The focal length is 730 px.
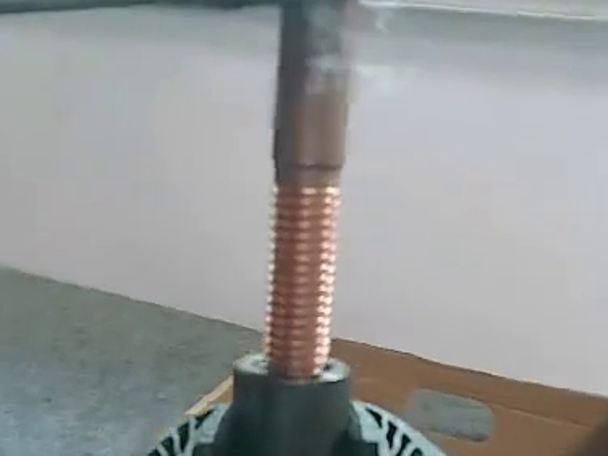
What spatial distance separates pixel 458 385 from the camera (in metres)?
0.379

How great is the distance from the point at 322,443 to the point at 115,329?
50.9 cm

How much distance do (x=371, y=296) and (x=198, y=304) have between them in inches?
6.18

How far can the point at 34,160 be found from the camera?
64.0 cm

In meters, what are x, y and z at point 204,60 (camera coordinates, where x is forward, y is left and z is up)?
(0.534, 0.069, 0.117)

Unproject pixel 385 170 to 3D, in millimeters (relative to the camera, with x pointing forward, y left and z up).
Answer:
(485, -54, 38)

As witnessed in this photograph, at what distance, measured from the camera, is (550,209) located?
0.439 meters

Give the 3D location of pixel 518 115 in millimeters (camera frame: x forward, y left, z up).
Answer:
(431, -127, 67)

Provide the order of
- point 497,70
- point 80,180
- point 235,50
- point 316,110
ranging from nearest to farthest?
1. point 316,110
2. point 497,70
3. point 235,50
4. point 80,180

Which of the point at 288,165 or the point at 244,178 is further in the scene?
the point at 244,178

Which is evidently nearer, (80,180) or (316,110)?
(316,110)

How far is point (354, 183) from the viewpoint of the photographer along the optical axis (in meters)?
0.500

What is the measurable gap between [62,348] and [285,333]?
0.491m

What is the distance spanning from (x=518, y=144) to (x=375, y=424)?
352 mm

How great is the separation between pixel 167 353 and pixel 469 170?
0.262 meters

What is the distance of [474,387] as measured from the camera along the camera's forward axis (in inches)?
14.77

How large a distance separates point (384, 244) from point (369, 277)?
0.028 meters

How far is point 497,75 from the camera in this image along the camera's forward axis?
43.0cm

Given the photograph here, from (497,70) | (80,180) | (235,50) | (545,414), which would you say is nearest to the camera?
(545,414)

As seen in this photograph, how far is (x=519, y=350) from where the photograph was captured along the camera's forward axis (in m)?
0.474

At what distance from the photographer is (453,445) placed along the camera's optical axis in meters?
0.386

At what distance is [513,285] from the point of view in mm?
465

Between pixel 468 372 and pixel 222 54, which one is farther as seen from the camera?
pixel 222 54
